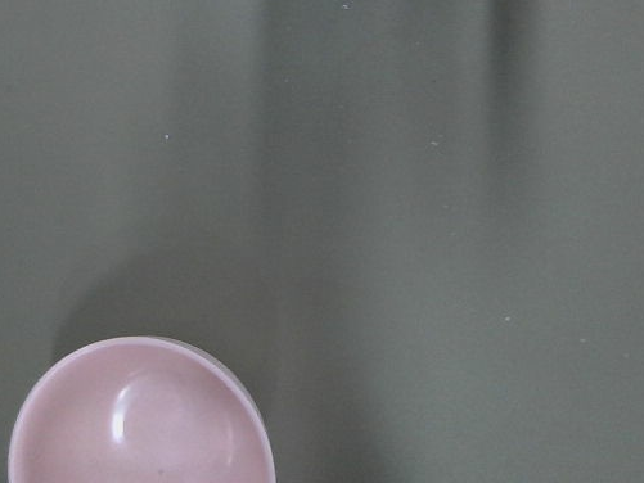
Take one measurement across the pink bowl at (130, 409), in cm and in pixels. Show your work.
Actual size ≈ 11.6 cm
Edges: (21, 409), (256, 409)
Apparent size = 256 − 21 = 235 px
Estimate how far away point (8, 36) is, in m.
0.362
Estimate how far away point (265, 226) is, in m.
0.337
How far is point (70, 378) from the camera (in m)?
0.300
